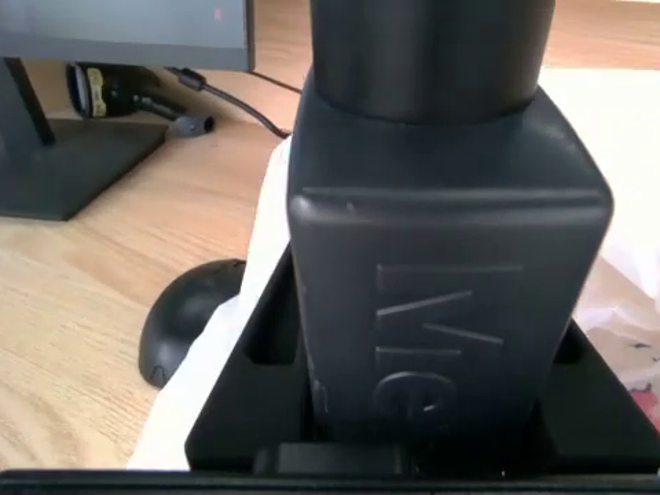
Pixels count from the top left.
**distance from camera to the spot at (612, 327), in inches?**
Close to 9.1 in.

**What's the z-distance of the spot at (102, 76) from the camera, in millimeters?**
It's about 515 mm away.

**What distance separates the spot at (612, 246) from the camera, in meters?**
I'd say 0.204 m.

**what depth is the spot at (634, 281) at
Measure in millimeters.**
Somewhere near 209 mm.

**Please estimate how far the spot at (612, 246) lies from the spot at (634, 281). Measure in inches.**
About 0.9 in, straight-line.

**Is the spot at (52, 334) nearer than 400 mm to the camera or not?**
yes

